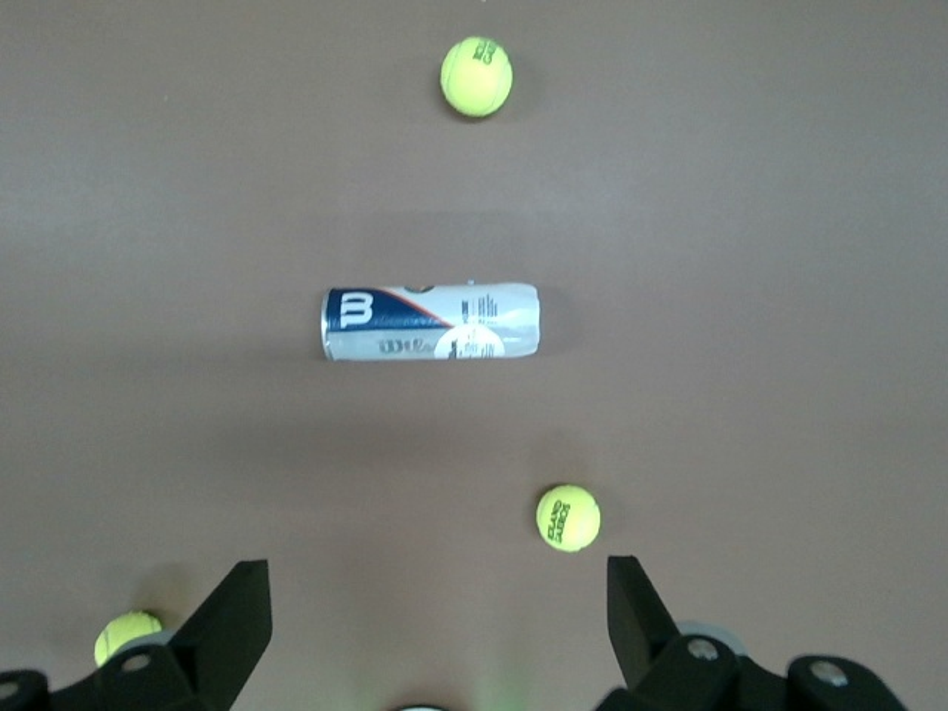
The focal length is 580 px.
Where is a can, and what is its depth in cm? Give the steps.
Pixel: (459, 322)
Edges: (321, 325), (537, 319)
Apparent size = sqrt((537 - 321)^2 + (325 - 319)^2) = 216 px
Real size: about 20.7 cm
Depth = focal length * real size / apparent size = 580 * 20.7 / 216 = 55.6 cm
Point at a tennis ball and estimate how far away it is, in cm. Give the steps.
Pixel: (476, 67)
Edges: (440, 77), (511, 77)
Apparent size = 511 - 440 = 71 px
Real size: about 6.7 cm
Depth = focal length * real size / apparent size = 580 * 6.7 / 71 = 54.7 cm
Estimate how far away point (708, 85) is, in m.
0.579
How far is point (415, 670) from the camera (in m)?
0.693
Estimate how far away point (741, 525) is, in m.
0.658
